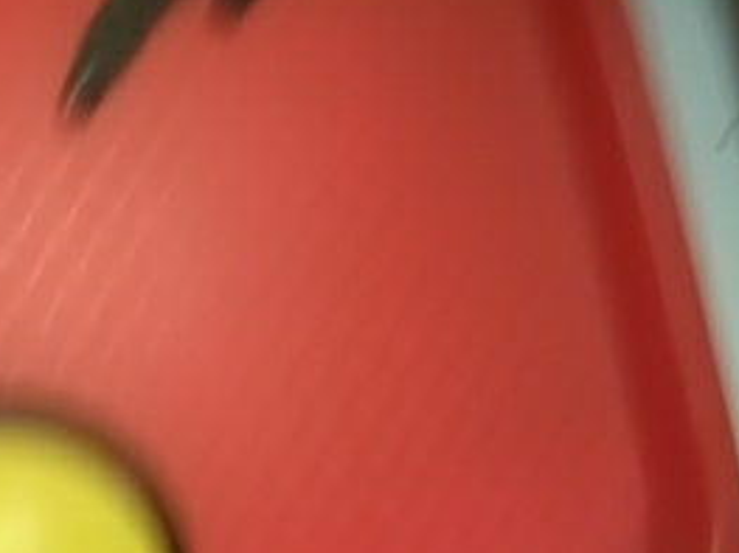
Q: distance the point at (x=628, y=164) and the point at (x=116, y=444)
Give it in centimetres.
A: 14.7 centimeters.
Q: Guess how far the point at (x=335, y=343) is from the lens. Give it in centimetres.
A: 23.4 centimeters.
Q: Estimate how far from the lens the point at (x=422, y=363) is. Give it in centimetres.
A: 24.0 centimeters.
